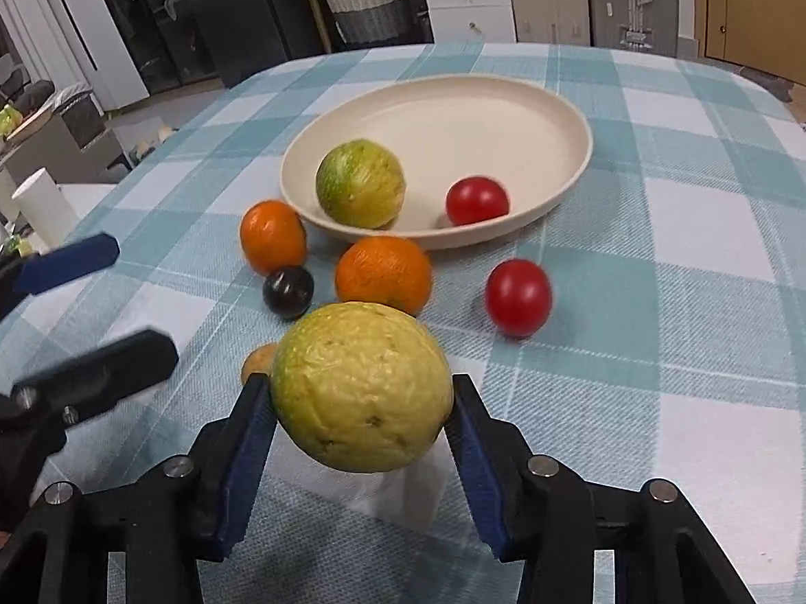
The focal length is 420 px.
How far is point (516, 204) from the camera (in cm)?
22.0
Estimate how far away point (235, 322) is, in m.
0.22
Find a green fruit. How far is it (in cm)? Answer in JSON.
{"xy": [360, 379], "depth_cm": 9.3}
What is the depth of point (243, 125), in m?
0.42
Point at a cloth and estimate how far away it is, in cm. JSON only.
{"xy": [710, 349], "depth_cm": 13.3}
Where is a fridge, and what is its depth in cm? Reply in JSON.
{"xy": [253, 29], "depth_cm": 175.6}
